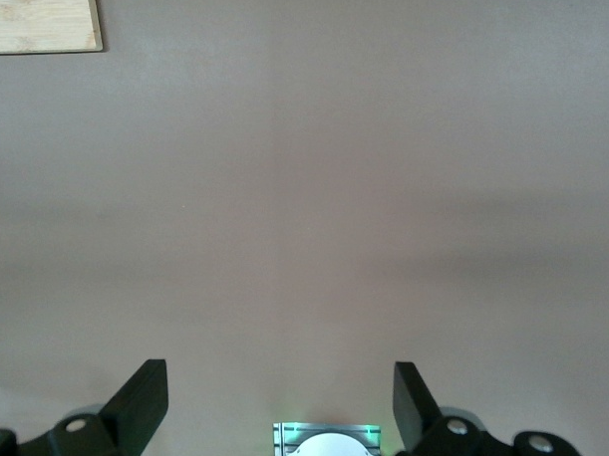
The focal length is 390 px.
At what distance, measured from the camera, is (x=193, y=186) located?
0.58m

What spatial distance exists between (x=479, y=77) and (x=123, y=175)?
1.739 feet

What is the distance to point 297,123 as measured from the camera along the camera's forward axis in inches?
21.49

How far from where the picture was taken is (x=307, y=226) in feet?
1.94

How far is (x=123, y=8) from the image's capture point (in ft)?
1.69

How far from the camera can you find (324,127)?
545 millimetres

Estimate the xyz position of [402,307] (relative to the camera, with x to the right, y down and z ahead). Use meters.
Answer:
(0.158, 0.128, 0.621)

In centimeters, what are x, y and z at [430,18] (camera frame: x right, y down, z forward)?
(16.3, -27.3, 49.6)

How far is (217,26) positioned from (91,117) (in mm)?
228

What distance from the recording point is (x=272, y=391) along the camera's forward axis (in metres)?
0.68

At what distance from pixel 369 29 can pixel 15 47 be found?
0.48 m

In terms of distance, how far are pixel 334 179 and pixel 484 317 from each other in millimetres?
333

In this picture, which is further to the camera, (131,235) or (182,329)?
(182,329)

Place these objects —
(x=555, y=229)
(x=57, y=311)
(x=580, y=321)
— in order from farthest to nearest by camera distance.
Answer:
1. (x=57, y=311)
2. (x=580, y=321)
3. (x=555, y=229)

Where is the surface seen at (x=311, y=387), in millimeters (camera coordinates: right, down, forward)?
(12, 283, 677)

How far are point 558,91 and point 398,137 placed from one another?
221 mm

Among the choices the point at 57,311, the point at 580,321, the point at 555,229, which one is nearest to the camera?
the point at 555,229

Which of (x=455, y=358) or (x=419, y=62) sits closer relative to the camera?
(x=419, y=62)

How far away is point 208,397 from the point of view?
697 millimetres

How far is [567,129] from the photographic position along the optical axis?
525 millimetres

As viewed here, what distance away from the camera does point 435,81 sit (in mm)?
518

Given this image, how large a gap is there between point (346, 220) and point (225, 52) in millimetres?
290

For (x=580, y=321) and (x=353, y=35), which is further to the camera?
(x=580, y=321)
